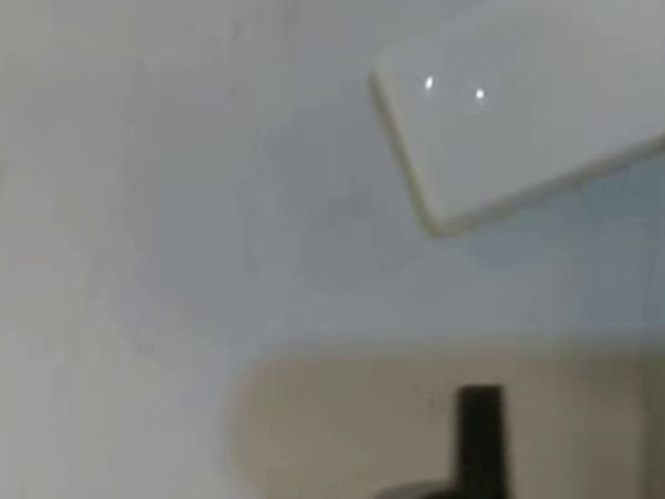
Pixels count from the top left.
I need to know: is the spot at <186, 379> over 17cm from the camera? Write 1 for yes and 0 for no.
1

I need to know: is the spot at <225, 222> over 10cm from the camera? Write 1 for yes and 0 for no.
1

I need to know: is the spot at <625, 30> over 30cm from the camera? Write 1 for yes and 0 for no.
0

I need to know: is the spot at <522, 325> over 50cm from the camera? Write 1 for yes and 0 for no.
0

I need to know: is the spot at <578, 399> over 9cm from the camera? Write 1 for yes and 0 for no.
1

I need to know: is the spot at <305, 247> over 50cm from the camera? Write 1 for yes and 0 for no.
0

